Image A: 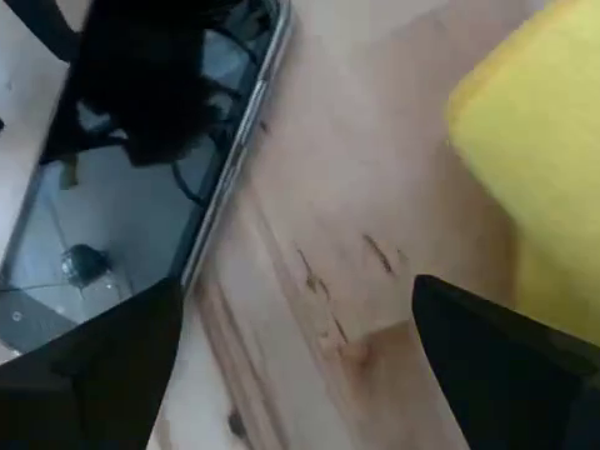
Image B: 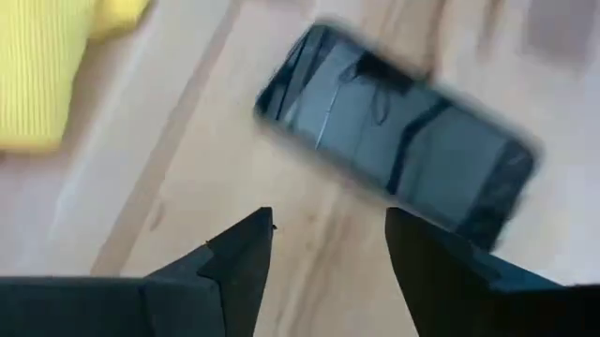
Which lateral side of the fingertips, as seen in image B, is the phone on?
Right
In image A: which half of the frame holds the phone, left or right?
Left
